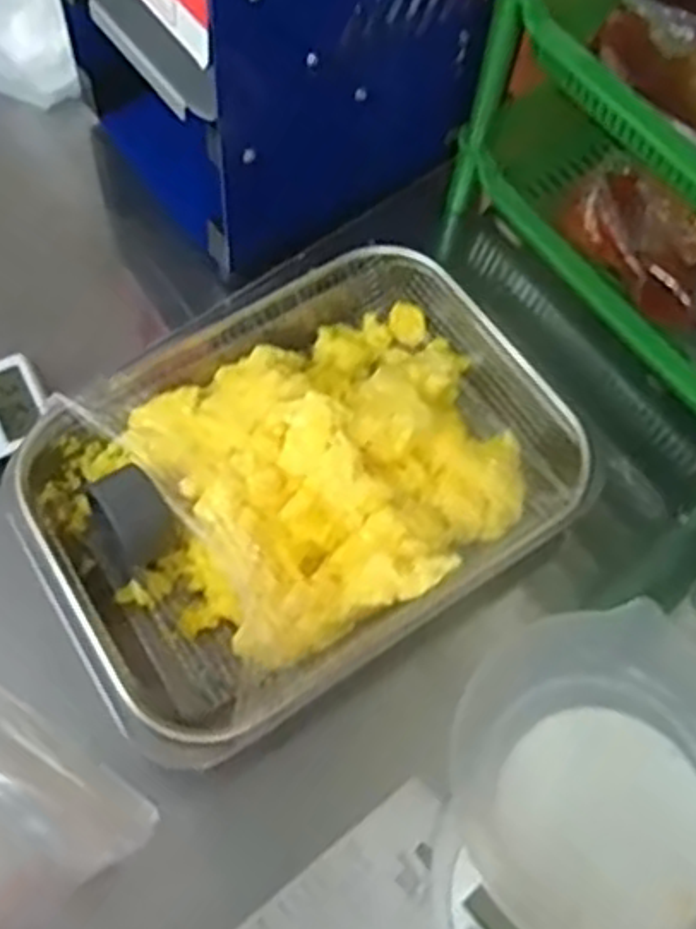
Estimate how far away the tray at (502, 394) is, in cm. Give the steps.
Edges: (67, 632), (507, 339)
True span ≈ 31.2 cm
Span in the image = sqrt((507 - 67)^2 + (632 - 339)^2) = 529 px
Focal length ≈ 990 px
Depth = focal length * true span / span in the image = 990 * 31.2 / 529 = 58.4 cm
